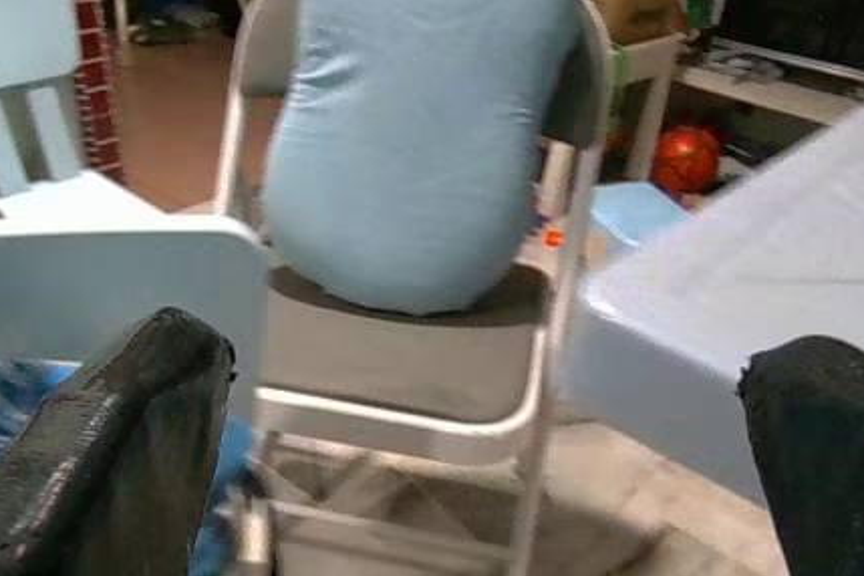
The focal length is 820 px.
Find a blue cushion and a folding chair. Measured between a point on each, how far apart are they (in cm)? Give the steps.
Blue cushion: at (419, 67), depth ≈ 85.6 cm
Folding chair: at (432, 353), depth ≈ 84.9 cm
Offset in the image plane ≈ 29.9 cm
Depth offset = 85.6 − 84.9 = 0.7 cm
Total distance = √(offset in the image plane² + depth offset²) = √(29.9² + 0.7²) = 29.9 cm
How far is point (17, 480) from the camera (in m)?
0.064
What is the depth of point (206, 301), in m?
0.565
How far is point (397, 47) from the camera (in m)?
0.858
